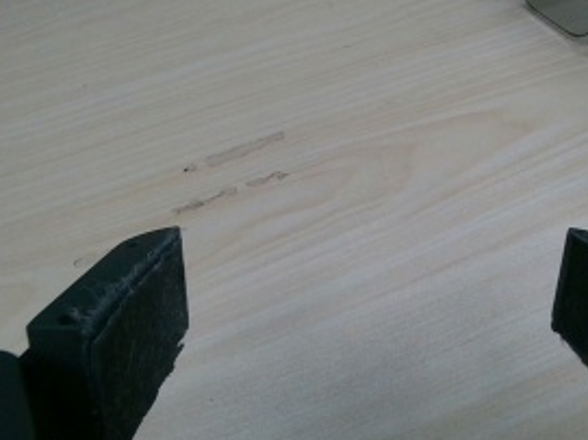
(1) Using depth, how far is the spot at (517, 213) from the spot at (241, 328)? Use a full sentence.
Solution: Taking depth into account, the spot at (517, 213) and the spot at (241, 328) are 11.5 centimetres apart.
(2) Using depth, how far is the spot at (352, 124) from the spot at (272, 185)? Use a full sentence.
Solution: Taking depth into account, the spot at (352, 124) and the spot at (272, 185) are 5.2 centimetres apart.
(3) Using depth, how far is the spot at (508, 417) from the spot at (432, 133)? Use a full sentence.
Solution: Taking depth into account, the spot at (508, 417) and the spot at (432, 133) are 12.8 centimetres apart.
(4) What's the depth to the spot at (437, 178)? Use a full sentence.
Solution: Along the camera's viewing axis, the spot at (437, 178) is 19.9 centimetres out.
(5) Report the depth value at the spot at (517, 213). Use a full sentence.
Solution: The camera's distance to the spot at (517, 213) comes out to 18.0 centimetres.
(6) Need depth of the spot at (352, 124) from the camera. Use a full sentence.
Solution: The distance from the camera to the spot at (352, 124) is 23.0 centimetres.
